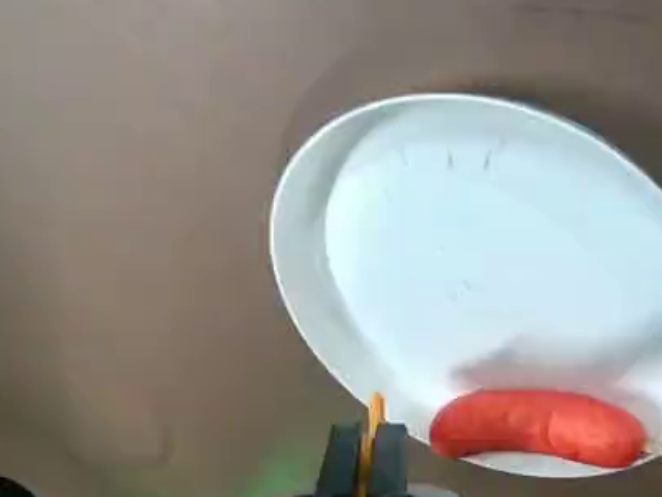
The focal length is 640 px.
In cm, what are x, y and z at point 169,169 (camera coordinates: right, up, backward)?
(-7.9, 3.9, -32.3)

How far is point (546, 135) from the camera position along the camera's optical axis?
0.202 m

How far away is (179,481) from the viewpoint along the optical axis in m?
0.534

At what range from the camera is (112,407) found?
1.696 feet

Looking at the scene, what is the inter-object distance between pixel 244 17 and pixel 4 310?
370 mm

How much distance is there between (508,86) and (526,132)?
0.017 meters

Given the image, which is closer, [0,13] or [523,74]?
[523,74]

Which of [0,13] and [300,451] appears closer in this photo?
[0,13]

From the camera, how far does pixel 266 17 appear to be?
0.800ft

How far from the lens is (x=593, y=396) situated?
9.93 inches

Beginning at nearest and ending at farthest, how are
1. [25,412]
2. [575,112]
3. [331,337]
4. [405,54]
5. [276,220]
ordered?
[575,112] < [405,54] < [276,220] < [331,337] < [25,412]

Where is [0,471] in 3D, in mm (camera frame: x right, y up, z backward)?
(-370, -252, -769)

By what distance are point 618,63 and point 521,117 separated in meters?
0.034

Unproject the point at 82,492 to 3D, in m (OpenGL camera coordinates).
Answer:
(-0.245, -0.244, -0.671)

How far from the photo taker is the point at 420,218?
0.253 m

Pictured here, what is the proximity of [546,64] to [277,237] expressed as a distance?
13.4 cm

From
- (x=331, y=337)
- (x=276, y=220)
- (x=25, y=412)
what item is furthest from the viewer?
(x=25, y=412)

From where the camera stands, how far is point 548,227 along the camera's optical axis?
224 mm

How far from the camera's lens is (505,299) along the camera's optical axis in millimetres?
253

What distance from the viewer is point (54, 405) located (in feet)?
1.892

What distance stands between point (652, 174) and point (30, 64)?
0.297m

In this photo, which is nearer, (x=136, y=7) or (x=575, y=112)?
(x=575, y=112)

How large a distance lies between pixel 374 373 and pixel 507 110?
15.9 cm
